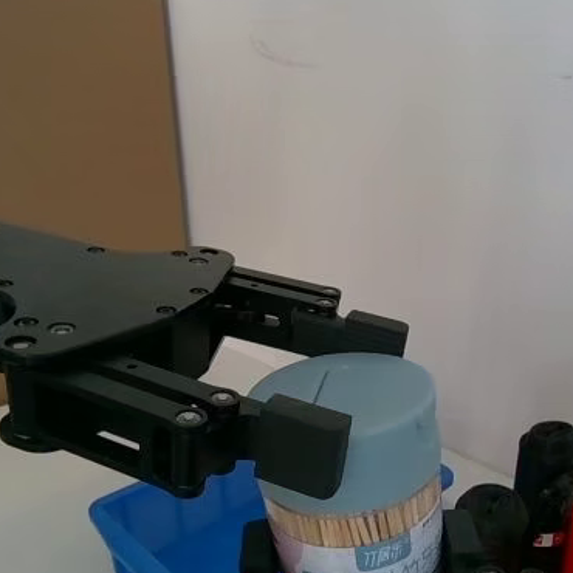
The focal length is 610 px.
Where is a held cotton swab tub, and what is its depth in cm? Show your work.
Location: (358, 518)
Edge pixels: (267, 518), (442, 501)
Apparent size = √((442 - 267)² + (518 - 501)²) = 176 px
Physical size ≈ 4.2 cm
Depth = focal length × physical size / apparent size = 610 × 4.2 / 176 = 14.6 cm
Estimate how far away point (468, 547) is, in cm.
14.8
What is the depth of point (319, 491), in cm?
12.9
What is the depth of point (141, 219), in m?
0.832
